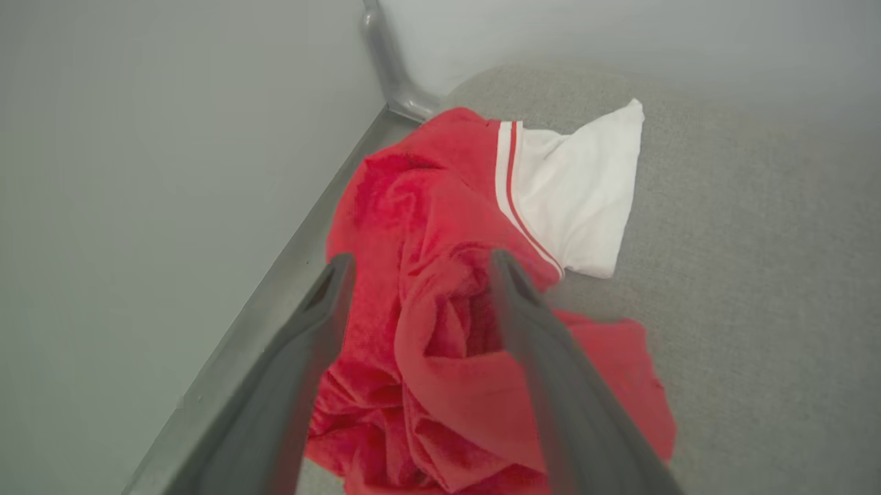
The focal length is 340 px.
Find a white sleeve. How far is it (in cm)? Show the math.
Position in the image: (578, 185)
Edges: (495, 178), (633, 191)
Span in pixels = sqrt((633 - 495)^2 + (191 - 178)^2) = 139 px
Physical span ≈ 9.7 cm
Distance = focal length * physical span / span in pixels = 340 * 9.7 / 139 = 23.7 cm
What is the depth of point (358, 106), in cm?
57.5
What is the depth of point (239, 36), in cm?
35.4
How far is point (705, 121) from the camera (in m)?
0.26
